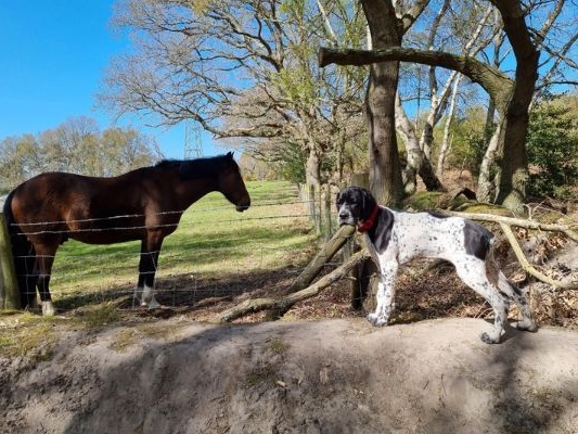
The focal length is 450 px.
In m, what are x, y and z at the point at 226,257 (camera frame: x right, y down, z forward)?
(-1.56, 1.01, 11.23)

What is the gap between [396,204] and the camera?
5692mm

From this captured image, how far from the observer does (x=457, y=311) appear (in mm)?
5090

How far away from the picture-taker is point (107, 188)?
6605mm

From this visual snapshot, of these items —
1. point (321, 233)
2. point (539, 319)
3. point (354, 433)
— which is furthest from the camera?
point (321, 233)

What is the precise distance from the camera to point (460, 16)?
645 inches

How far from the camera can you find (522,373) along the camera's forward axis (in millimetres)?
3080

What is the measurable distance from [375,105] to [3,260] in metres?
4.97

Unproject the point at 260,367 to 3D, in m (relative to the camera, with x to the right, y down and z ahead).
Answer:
(-0.20, 1.08, 3.27)

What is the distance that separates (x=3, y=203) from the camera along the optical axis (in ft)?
21.3

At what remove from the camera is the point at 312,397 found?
10.1 feet

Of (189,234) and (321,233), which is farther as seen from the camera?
(189,234)

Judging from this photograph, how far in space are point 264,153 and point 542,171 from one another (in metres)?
21.1

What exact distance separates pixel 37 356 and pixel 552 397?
3.92 m

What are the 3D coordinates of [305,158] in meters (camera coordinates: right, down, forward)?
(0.99, -3.52, 27.47)

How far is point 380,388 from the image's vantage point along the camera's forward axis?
3.09 metres

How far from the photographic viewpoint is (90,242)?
6.82 meters

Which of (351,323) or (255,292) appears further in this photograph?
(255,292)

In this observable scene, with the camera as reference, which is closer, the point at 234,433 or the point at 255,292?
the point at 234,433

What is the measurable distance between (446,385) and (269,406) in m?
1.20

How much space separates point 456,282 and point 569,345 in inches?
104

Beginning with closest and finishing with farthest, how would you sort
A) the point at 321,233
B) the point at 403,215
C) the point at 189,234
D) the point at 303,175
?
the point at 403,215 → the point at 321,233 → the point at 189,234 → the point at 303,175

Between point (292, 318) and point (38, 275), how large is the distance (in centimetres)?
344
